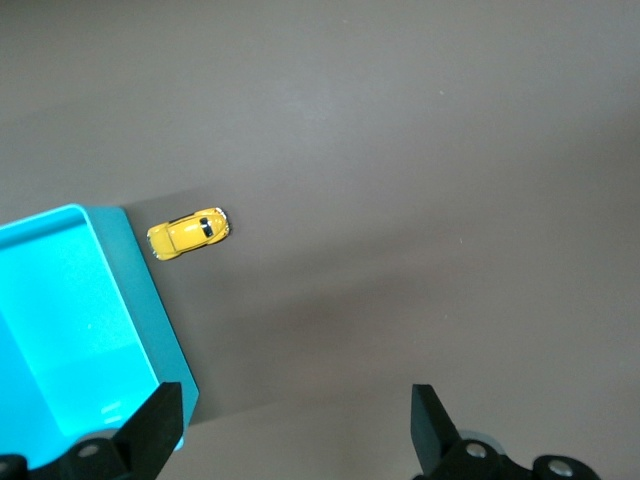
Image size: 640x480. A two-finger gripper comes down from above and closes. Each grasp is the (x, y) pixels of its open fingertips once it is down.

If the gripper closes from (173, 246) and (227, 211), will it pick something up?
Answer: No

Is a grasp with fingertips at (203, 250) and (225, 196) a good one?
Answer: No

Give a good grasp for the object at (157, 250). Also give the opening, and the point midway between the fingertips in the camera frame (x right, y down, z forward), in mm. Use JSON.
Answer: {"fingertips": [[178, 209], [197, 254]], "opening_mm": 65, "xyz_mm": [-181, -16, 520]}

